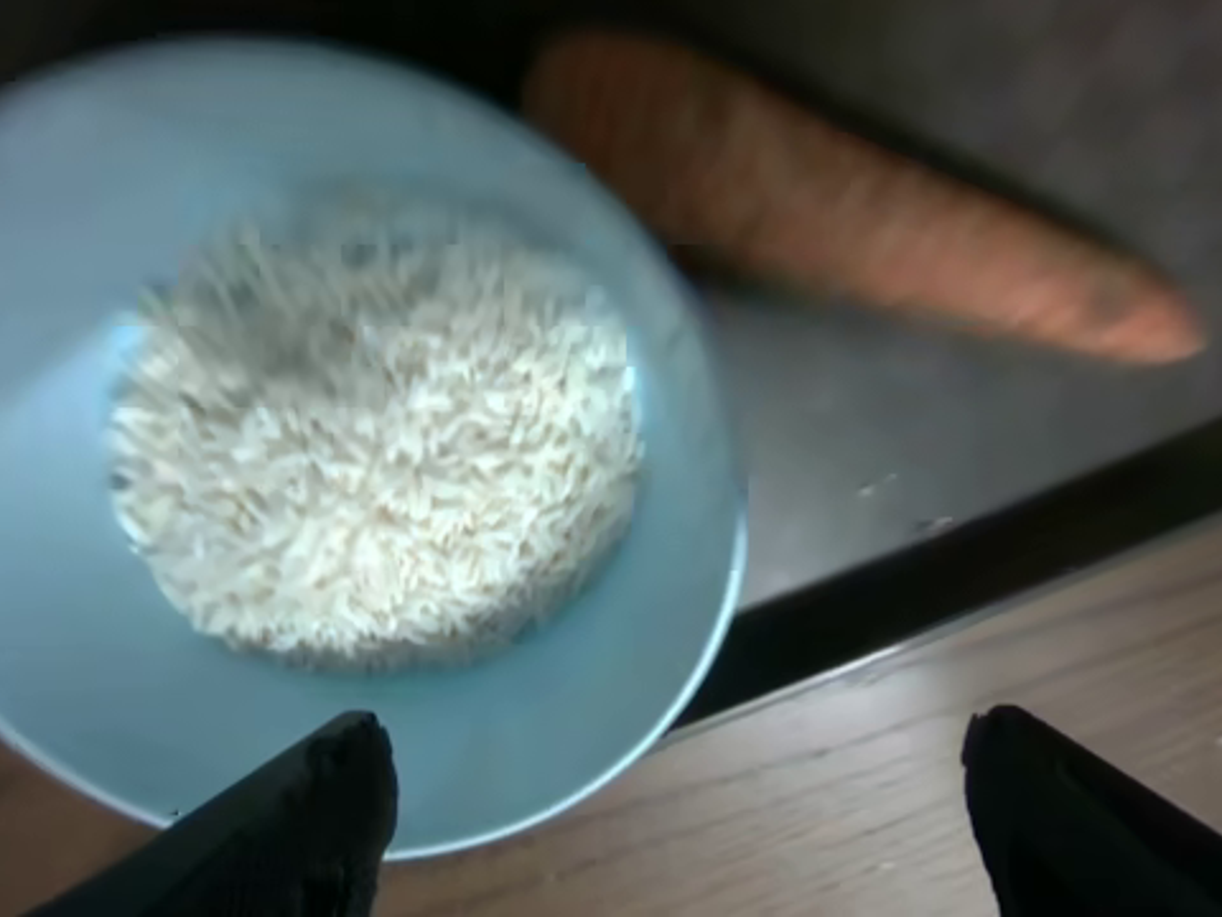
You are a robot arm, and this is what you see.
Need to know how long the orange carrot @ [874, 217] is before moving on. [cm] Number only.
13
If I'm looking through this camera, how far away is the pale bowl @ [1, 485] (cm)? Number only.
13
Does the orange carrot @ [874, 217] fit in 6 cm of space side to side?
Yes
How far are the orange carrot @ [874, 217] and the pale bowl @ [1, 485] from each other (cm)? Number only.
15
